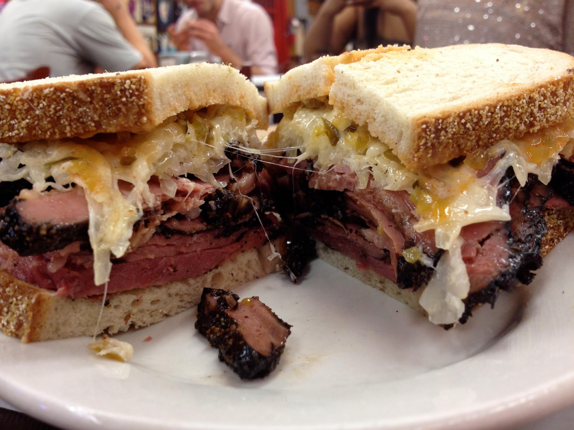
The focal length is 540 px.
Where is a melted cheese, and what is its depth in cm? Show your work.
Pixel: (447, 288)
Edges: (438, 323), (458, 237)
Span in the image = sqrt((458 - 438)**2 + (323 - 237)**2) = 88 px
Physical span ~ 2.7 cm
Distance from the camera = focal length * physical span / span in the image = 540 * 2.7 / 88 = 16.6 cm
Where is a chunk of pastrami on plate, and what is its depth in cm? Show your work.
Pixel: (242, 332)
Edges: (202, 296), (276, 363)
Span in the image = sqrt((276 - 202)**2 + (363 - 296)**2) = 100 px
Physical span ~ 3.2 cm
Distance from the camera = focal length * physical span / span in the image = 540 * 3.2 / 100 = 17.3 cm
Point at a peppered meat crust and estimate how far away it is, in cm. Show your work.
Pixel: (517, 240)
Edges: (464, 323), (538, 180)
Span in the image = sqrt((538 - 464)**2 + (323 - 180)**2) = 161 px
Physical span ~ 5.2 cm
Distance from the camera = focal length * physical span / span in the image = 540 * 5.2 / 161 = 17.4 cm
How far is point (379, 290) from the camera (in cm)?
20.8
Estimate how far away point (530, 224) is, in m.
0.177
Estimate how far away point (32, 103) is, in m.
0.169
